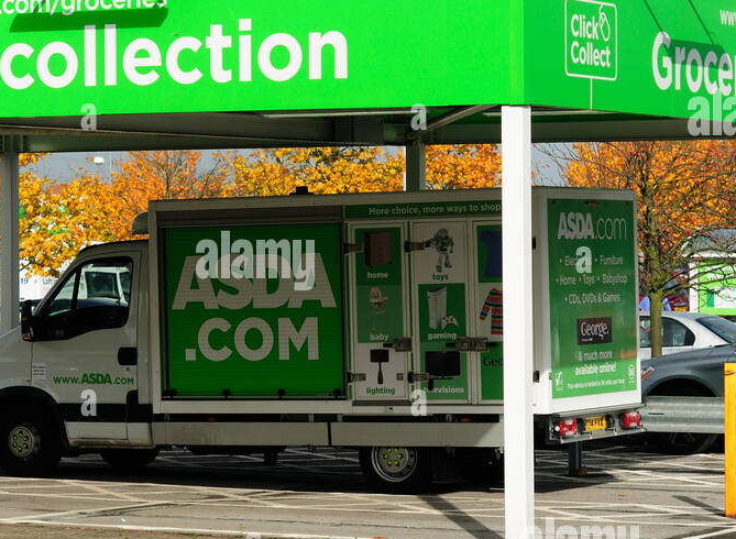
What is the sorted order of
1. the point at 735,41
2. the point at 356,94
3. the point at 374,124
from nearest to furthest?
the point at 356,94, the point at 735,41, the point at 374,124

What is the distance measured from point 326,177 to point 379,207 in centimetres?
2335

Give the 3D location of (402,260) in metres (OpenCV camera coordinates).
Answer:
(0.30, -0.08, 15.71)

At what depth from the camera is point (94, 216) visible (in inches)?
1932

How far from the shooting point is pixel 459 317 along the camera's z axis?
15.5 meters

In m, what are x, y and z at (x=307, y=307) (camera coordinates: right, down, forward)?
(-0.54, 0.34, 15.93)

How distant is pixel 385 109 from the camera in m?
13.2

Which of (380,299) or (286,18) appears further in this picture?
(380,299)

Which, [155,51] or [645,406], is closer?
[155,51]

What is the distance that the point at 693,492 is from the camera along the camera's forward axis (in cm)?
1624

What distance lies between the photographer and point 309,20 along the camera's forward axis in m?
13.0

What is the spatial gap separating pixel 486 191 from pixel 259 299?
7.57 feet

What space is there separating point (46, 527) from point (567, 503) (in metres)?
4.59

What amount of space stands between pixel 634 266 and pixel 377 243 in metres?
2.56

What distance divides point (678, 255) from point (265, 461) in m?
15.2

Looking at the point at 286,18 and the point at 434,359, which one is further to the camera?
the point at 434,359

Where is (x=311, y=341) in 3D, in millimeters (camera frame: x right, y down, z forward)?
(-504, 647, 15934)

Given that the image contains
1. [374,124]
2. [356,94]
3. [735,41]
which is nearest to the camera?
[356,94]

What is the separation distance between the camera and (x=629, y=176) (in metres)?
31.7

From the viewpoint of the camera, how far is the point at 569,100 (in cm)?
1295

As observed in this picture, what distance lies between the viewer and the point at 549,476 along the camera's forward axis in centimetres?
1762

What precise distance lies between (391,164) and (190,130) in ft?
76.4

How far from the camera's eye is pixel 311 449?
20502 mm
